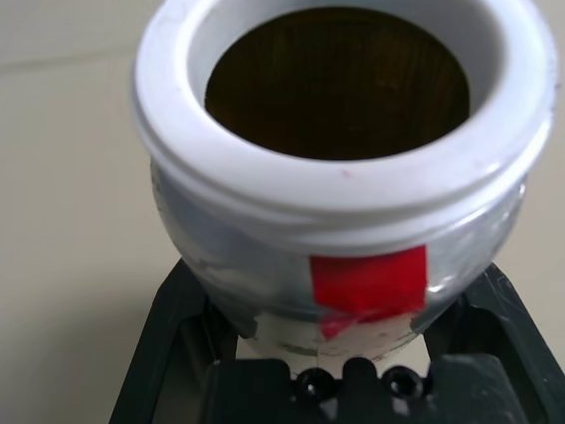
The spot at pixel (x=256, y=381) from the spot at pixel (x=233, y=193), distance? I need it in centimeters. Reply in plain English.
In the real scene, the spot at pixel (x=256, y=381) and the spot at pixel (x=233, y=193) are separated by 3.2 centimeters, point to point.
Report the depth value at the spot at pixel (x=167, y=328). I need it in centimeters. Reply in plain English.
From the lens, the spot at pixel (x=167, y=328) is about 7.9 centimeters away.
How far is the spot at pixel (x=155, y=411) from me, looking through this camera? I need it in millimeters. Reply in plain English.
The camera sees the spot at pixel (x=155, y=411) at a depth of 66 millimeters.
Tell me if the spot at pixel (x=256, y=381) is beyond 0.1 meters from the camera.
No.
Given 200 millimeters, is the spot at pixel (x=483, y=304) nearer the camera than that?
Yes.
